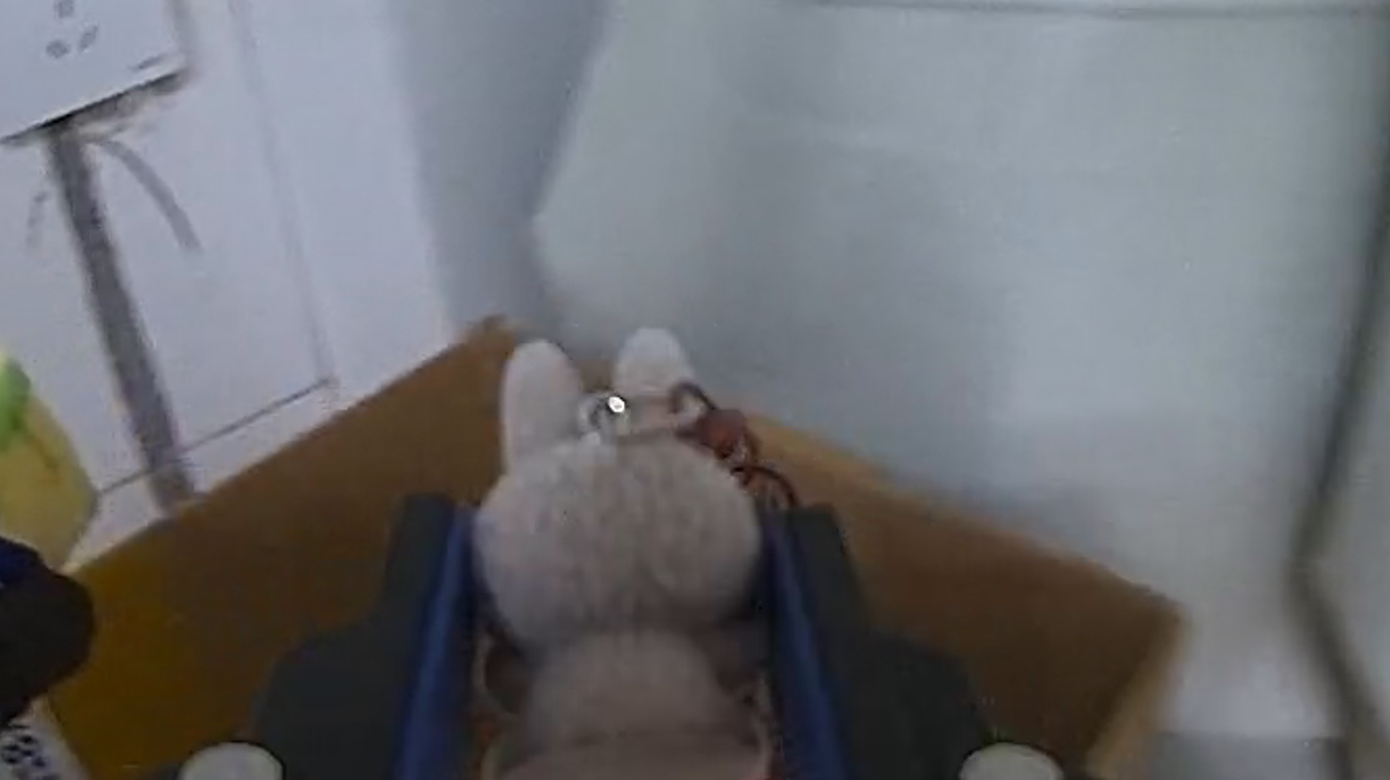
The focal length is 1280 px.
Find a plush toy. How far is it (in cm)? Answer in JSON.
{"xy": [619, 546], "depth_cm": 11.2}
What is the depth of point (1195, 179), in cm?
25.4
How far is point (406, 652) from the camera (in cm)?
9.6
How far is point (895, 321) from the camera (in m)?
0.313
